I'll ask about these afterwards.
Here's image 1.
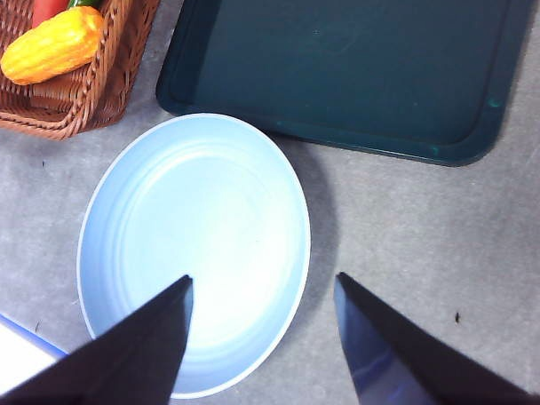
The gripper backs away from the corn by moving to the right.
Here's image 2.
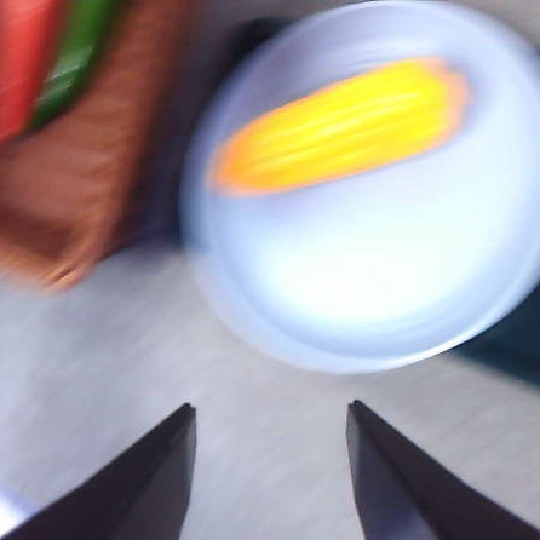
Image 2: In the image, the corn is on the right.
